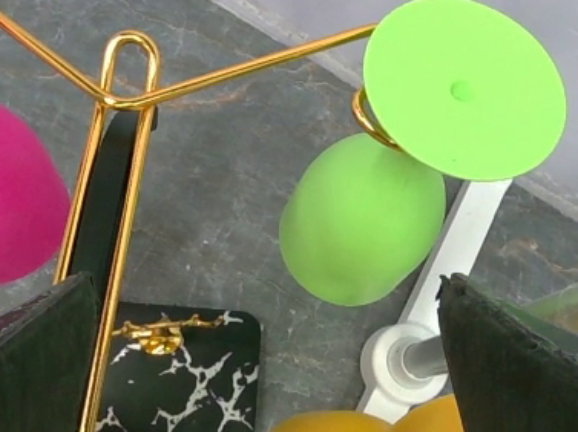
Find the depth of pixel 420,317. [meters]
Around 0.441 meters
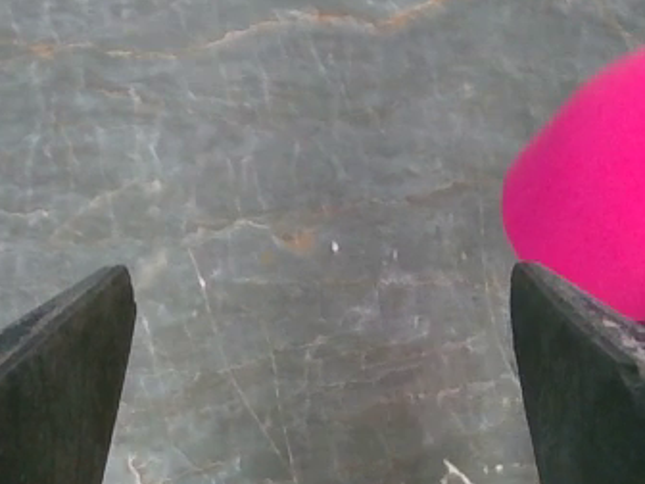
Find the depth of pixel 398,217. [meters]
Around 0.418 meters
